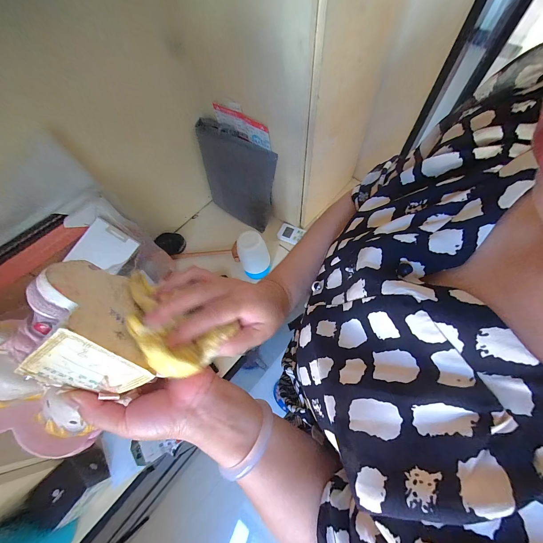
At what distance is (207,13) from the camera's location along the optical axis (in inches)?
11.91

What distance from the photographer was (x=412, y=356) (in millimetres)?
148

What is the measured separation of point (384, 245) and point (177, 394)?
0.694 feet

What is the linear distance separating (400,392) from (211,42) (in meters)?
0.510

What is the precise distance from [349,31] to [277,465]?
624 mm

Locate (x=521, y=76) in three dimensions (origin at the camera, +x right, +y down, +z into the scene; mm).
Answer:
(187, -145, 184)

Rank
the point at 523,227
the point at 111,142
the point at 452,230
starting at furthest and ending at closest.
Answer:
1. the point at 111,142
2. the point at 452,230
3. the point at 523,227

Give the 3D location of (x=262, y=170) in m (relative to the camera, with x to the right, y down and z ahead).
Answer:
(-0.023, -0.265, 0.648)

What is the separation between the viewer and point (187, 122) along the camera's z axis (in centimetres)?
64.4

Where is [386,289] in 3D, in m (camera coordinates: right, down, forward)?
(0.074, 0.012, 0.158)

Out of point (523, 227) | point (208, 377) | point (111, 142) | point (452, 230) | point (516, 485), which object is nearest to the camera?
point (516, 485)

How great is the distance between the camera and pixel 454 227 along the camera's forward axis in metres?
0.163

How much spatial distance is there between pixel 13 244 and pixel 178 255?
1.129ft

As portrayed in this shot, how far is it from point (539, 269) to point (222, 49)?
515 millimetres

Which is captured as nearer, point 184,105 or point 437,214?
point 437,214

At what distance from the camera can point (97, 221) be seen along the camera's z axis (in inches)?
19.18

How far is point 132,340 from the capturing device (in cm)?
18.8

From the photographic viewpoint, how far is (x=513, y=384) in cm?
11.1

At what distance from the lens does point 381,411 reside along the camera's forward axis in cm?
14.5

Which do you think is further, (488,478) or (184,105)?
(184,105)

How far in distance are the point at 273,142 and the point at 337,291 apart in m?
0.466

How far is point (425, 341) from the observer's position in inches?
5.44

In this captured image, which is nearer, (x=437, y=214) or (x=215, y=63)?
(x=437, y=214)
